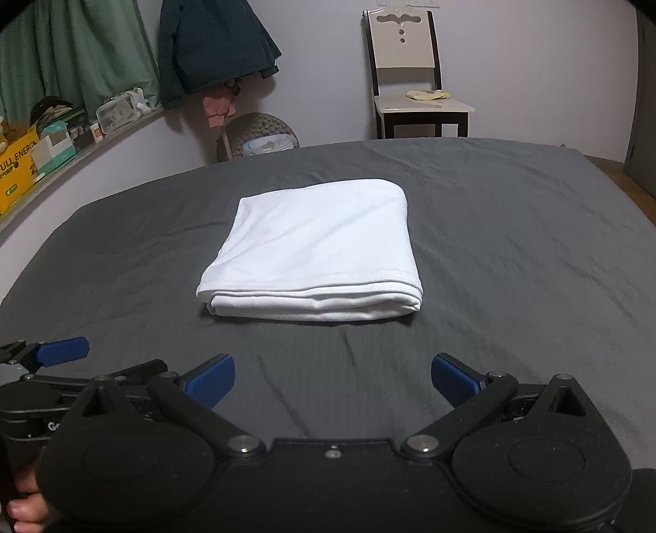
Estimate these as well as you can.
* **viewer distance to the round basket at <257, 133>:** 183 centimetres.
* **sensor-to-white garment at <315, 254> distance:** 29 centimetres.
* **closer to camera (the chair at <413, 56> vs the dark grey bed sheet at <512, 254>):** The dark grey bed sheet.
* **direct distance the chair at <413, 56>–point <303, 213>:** 190 centimetres.
